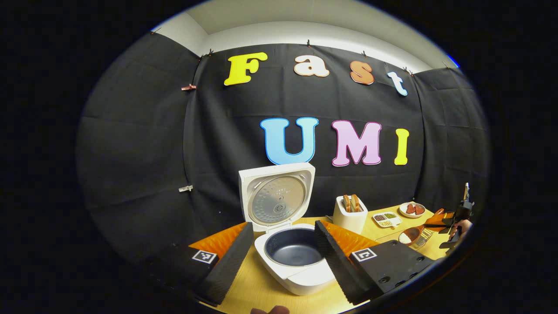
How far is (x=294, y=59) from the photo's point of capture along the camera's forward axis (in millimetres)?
722

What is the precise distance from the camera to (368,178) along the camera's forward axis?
29.44 inches

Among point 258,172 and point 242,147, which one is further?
point 242,147

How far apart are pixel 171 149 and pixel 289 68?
3.044 ft

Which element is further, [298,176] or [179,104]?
[179,104]

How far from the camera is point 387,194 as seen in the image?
0.736m

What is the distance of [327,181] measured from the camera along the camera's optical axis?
771 mm

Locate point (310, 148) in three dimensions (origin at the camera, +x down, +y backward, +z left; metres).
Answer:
(-0.065, -0.767, -0.175)

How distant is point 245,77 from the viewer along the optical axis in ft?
2.415

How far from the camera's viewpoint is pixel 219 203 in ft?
2.682

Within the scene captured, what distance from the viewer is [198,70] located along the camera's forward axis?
28.09 inches

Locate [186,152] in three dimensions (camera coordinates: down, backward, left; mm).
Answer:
(-45, -743, 585)

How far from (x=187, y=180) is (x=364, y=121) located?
1.203 meters

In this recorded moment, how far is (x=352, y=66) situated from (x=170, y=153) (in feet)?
4.516

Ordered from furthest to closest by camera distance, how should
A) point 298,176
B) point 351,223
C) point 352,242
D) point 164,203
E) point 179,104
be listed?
point 179,104 → point 164,203 → point 351,223 → point 298,176 → point 352,242

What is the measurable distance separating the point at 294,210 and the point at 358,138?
62.0 cm

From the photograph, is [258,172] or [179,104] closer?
[258,172]

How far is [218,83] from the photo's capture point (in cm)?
74.5

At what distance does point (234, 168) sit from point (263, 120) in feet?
1.170

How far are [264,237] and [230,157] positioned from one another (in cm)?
53.6

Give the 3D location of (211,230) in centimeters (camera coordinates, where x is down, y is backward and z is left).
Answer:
(59.0, -80.6, 49.7)

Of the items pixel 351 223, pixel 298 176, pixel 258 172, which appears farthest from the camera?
pixel 351 223

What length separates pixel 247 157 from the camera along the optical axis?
30.88 inches
